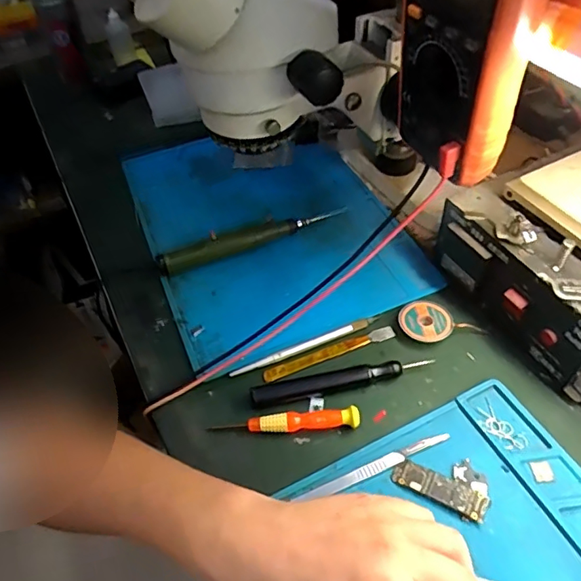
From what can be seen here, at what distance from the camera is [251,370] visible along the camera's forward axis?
43.1 centimetres

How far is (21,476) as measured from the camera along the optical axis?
1.048ft

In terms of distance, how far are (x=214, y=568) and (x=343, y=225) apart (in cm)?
35.5

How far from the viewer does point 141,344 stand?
44.5 cm

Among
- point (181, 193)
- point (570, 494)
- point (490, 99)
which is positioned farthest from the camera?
point (181, 193)

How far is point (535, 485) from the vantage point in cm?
35.4

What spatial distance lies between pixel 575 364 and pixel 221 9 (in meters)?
0.360

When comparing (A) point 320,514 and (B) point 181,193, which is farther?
(B) point 181,193

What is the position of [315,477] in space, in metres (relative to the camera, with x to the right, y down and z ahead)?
(0.018, 0.136, 0.368)

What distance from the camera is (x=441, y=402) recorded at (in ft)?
1.320

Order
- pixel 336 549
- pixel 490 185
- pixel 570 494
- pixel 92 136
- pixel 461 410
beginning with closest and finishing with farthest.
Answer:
pixel 336 549, pixel 570 494, pixel 461 410, pixel 490 185, pixel 92 136

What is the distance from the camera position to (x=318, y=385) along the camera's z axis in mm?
410

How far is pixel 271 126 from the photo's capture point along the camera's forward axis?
41.1 centimetres

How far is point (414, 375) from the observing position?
1.377 feet

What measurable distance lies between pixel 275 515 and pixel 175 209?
41.8cm

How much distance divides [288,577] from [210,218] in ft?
1.462

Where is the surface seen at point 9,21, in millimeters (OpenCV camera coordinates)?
(-427, -409, 770)

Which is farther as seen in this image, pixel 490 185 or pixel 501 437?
pixel 490 185

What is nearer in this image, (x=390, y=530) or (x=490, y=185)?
(x=390, y=530)

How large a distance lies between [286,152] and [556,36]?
1.204 ft

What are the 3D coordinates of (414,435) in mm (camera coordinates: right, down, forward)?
(95, 110, 385)

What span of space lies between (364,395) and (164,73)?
1.755 ft

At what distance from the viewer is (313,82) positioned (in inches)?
13.67
